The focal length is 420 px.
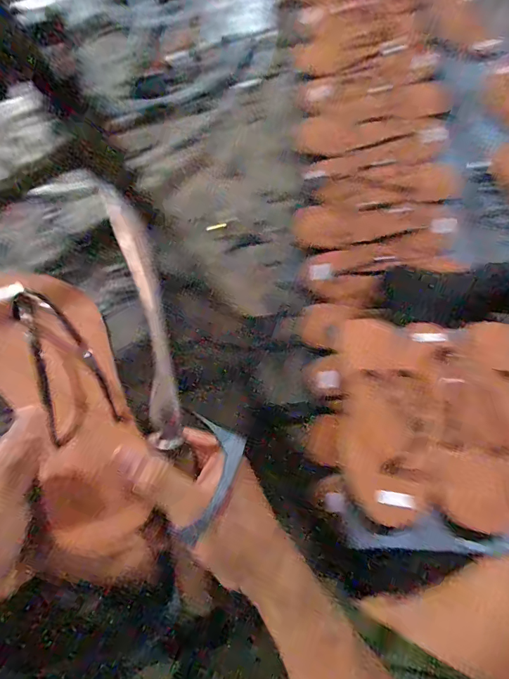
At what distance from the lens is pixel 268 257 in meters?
0.669

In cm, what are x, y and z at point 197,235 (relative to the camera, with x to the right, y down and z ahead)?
(-9.0, -16.5, 66.4)

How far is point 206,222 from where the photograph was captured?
67.4 cm

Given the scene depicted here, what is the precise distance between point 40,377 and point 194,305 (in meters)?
0.360

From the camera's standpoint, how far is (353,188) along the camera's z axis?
678 mm

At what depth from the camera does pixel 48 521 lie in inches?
11.03

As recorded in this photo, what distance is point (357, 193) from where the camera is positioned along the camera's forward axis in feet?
2.219

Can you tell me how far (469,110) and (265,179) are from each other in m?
0.378

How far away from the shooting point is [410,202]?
2.241 feet

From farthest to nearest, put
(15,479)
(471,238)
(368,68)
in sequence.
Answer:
(368,68) → (471,238) → (15,479)

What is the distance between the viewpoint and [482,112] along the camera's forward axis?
2.387ft

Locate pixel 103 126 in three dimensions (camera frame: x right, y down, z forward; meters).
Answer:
(-0.246, -0.348, 0.683)

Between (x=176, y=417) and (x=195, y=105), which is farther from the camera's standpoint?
(x=195, y=105)

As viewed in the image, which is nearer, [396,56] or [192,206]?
[192,206]

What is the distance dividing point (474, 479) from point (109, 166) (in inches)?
27.40

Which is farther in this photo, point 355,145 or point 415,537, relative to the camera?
point 355,145

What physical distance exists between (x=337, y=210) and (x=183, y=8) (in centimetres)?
48.5

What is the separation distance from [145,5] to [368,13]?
403 mm

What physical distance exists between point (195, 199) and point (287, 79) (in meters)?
0.296

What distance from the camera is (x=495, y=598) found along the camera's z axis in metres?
0.386

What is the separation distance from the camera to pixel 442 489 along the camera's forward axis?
408 millimetres

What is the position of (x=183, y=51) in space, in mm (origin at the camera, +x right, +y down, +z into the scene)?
(-128, -523, 762)

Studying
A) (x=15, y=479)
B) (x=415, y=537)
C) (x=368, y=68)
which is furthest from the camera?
(x=368, y=68)
